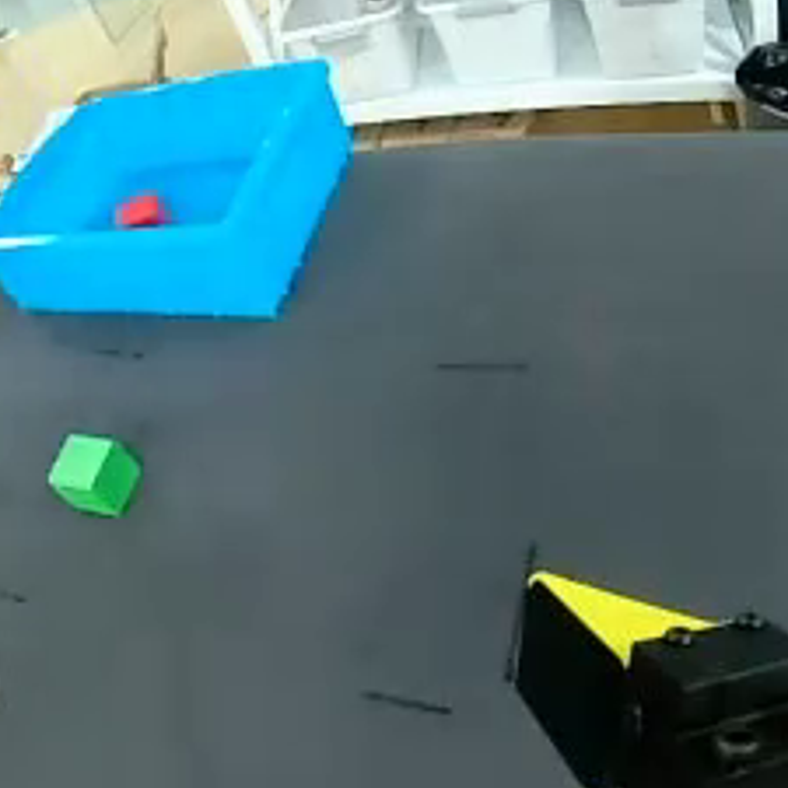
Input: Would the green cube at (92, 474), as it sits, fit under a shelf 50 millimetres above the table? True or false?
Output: true
